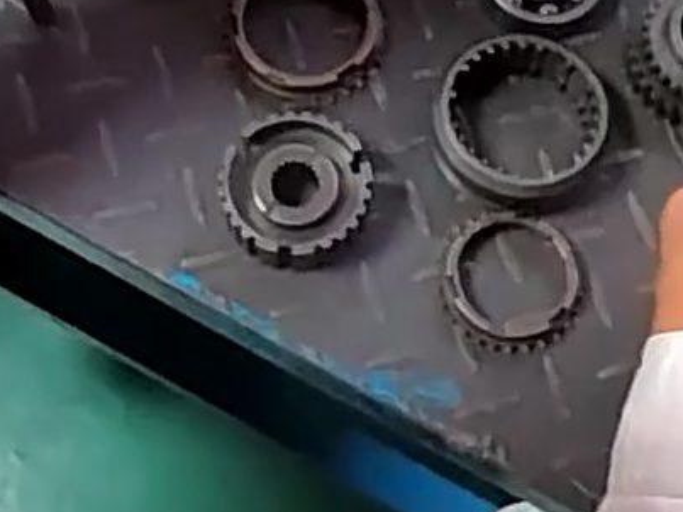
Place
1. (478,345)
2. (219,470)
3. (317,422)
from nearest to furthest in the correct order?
(478,345) < (317,422) < (219,470)

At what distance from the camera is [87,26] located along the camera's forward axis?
1.598ft

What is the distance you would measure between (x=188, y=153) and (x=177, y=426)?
2.290 feet

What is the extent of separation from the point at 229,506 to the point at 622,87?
2.380ft

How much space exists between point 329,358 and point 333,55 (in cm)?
12.6

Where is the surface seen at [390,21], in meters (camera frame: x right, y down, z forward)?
(0.021, -0.099, 0.482)

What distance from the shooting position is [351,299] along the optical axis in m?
0.445

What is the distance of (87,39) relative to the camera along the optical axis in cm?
48.7

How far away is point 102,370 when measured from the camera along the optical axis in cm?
114.3

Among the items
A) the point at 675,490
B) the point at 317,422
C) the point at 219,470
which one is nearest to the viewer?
the point at 675,490

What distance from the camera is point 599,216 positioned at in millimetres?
455

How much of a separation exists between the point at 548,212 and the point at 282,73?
0.121 meters

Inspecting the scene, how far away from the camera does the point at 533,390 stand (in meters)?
0.434

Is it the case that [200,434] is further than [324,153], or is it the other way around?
[200,434]

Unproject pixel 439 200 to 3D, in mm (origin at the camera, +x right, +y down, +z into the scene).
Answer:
(39, -22, 461)

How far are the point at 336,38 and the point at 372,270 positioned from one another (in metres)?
0.101

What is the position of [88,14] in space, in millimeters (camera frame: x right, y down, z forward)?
(-106, -102, 487)

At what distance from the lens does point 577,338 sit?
44.1cm

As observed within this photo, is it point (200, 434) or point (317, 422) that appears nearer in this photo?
point (317, 422)

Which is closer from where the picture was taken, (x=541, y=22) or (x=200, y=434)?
(x=541, y=22)

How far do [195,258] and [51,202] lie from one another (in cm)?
6.3

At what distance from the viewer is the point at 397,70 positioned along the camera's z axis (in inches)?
18.82

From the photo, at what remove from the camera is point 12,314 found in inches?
45.62
